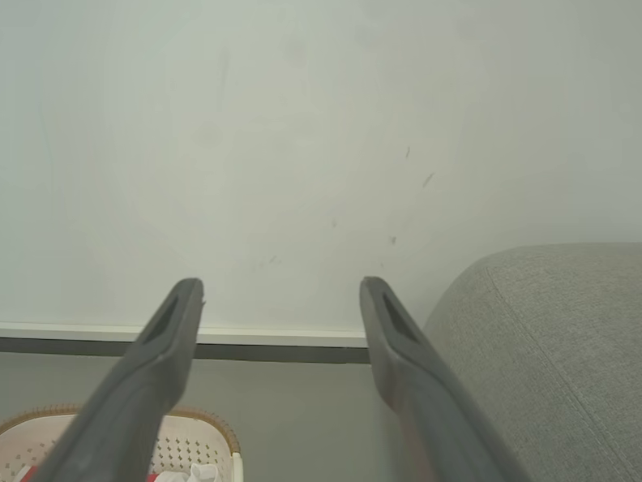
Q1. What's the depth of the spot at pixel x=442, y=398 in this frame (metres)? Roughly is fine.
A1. 0.07 m

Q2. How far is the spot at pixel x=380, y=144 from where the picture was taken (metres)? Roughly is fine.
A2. 0.53 m

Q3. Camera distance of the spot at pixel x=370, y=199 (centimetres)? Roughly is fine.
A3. 56 cm

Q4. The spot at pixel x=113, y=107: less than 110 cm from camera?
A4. yes

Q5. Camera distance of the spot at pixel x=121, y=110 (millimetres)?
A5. 490 mm

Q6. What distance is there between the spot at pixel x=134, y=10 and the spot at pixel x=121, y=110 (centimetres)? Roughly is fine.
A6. 11 cm

